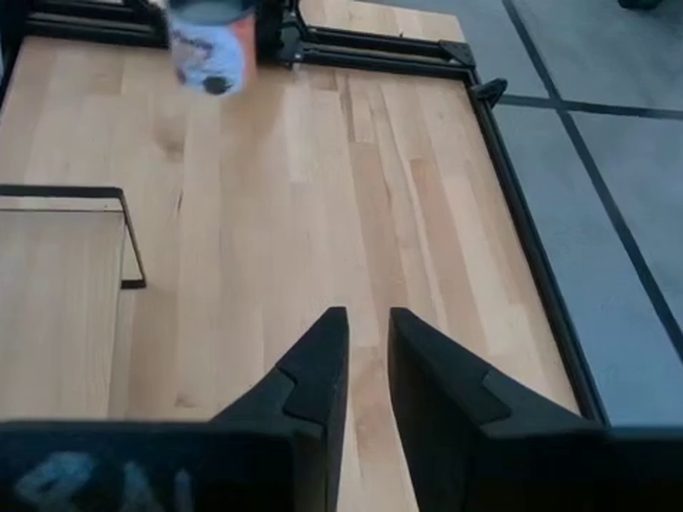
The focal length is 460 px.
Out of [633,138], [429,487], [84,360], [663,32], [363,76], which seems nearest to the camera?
[429,487]

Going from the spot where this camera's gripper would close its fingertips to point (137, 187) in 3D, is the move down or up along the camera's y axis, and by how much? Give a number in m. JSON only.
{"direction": "up", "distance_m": 0.106}

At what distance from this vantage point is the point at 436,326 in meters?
0.59

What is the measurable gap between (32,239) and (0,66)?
15.71 inches

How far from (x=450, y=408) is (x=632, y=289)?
6.976 feet

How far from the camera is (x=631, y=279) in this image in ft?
6.19

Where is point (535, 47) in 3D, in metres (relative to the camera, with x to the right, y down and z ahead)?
(1.064, -1.145, 2.550)

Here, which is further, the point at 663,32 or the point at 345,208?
the point at 663,32

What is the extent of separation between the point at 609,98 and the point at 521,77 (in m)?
0.52

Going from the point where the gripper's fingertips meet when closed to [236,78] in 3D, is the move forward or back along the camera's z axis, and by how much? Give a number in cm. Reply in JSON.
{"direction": "forward", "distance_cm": 23.8}

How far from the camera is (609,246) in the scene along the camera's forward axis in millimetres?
1947

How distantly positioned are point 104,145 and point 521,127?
2011mm

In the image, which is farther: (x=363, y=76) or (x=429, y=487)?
(x=363, y=76)

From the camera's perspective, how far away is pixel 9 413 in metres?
0.30

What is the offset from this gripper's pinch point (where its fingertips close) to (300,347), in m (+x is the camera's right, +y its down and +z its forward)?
(-0.012, -0.002, -0.028)

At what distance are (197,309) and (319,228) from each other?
0.19 metres

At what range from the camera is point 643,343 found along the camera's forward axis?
175.1 centimetres

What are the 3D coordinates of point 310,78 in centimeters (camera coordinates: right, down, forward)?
(-5.1, -29.0, 74.6)

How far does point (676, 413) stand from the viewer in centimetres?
164.3

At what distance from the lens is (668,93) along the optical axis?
2667 millimetres

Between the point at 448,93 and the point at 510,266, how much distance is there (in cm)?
34.1

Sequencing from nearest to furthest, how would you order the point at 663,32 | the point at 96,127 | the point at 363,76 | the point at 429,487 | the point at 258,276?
1. the point at 429,487
2. the point at 258,276
3. the point at 96,127
4. the point at 363,76
5. the point at 663,32

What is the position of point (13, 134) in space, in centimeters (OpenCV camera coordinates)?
(-42.2, -15.6, 56.3)

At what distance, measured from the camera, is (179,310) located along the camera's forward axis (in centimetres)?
51.1

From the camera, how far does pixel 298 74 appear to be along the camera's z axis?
74.3cm

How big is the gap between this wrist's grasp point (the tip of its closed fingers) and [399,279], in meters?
0.50
